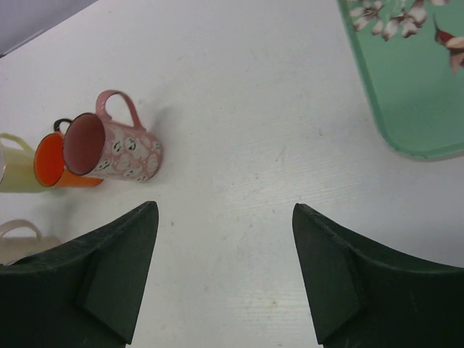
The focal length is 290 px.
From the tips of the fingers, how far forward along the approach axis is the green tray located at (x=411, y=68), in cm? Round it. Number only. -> 22
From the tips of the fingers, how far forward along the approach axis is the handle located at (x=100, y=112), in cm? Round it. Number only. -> 23
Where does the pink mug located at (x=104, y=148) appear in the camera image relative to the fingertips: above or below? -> above
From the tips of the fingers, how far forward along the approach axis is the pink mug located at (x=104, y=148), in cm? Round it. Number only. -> 18
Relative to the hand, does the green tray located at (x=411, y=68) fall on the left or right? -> right
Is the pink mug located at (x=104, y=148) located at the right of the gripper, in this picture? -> no
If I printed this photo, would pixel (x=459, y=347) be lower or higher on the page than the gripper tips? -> lower
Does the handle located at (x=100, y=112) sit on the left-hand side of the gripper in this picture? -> yes
